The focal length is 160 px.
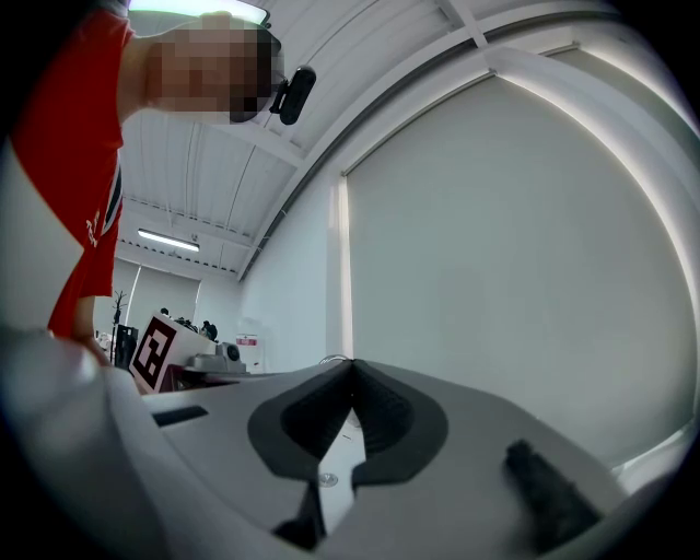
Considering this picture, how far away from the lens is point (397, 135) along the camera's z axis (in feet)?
3.437

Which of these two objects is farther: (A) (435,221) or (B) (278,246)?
(B) (278,246)

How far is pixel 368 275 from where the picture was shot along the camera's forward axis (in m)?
0.948

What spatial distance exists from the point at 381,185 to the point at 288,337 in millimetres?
1292

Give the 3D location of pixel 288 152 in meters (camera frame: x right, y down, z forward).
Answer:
(-0.620, -1.240, 1.314)

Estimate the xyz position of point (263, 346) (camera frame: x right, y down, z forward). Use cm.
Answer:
(-87.8, 65.6, 145.4)

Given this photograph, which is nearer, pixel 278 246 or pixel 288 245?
pixel 288 245

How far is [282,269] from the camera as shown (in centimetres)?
158.8

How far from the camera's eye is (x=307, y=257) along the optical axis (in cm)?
119.4

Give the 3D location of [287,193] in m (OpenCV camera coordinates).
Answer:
(-0.757, -1.015, 1.727)

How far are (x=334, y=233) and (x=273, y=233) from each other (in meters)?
1.662

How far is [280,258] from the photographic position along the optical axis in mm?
1738

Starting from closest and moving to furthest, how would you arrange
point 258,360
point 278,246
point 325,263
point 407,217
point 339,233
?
point 407,217 < point 325,263 < point 339,233 < point 258,360 < point 278,246

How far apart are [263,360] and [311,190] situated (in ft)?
5.811

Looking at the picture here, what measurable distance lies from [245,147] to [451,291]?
223.5 centimetres

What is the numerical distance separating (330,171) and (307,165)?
0.316 m

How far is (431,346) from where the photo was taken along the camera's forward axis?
0.595 metres

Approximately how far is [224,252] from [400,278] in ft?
12.458

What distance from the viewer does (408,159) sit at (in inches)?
36.01

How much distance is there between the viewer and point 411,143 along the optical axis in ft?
3.009

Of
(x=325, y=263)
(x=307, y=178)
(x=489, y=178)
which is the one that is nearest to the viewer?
(x=489, y=178)

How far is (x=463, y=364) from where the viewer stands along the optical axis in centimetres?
49.0

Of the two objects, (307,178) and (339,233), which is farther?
(307,178)
